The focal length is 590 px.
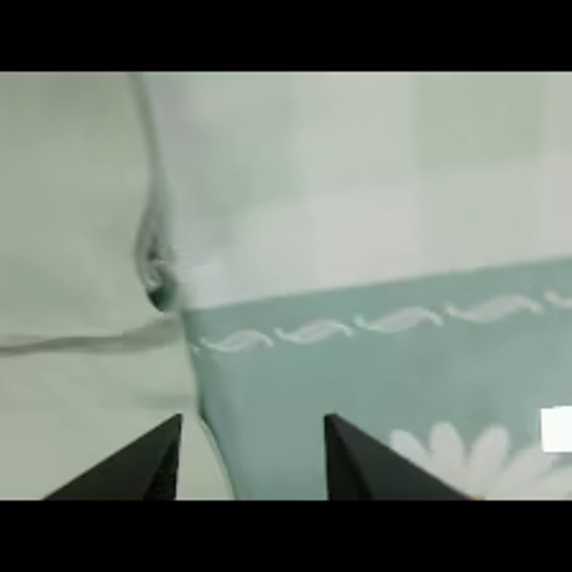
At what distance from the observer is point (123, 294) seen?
0.287 metres

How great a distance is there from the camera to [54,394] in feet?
1.083

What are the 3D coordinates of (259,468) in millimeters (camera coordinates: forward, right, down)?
(312, 6, 81)

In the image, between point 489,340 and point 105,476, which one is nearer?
point 105,476

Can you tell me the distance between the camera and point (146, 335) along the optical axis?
29.6cm

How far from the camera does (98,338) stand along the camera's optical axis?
0.998 ft

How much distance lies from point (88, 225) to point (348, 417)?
6.05 inches

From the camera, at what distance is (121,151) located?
25.0 cm

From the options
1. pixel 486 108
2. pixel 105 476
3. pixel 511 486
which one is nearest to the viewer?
pixel 105 476

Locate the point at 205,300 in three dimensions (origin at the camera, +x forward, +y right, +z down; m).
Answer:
(0.275, -0.020, -0.008)

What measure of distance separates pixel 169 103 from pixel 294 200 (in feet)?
0.207

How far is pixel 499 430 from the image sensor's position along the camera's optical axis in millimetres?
270

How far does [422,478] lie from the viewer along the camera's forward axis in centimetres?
14.3

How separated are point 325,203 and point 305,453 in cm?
13.4

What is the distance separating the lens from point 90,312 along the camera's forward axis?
298 millimetres

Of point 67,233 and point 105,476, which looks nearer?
point 105,476

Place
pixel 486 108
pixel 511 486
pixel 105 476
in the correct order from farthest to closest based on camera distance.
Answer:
pixel 511 486
pixel 486 108
pixel 105 476

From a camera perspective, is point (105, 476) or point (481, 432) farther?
point (481, 432)

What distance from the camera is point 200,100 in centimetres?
23.0

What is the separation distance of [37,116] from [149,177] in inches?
2.16

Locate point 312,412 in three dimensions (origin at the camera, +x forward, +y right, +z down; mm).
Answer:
(289, 32, 47)

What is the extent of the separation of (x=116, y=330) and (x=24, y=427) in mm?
101

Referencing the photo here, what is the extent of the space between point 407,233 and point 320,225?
35mm
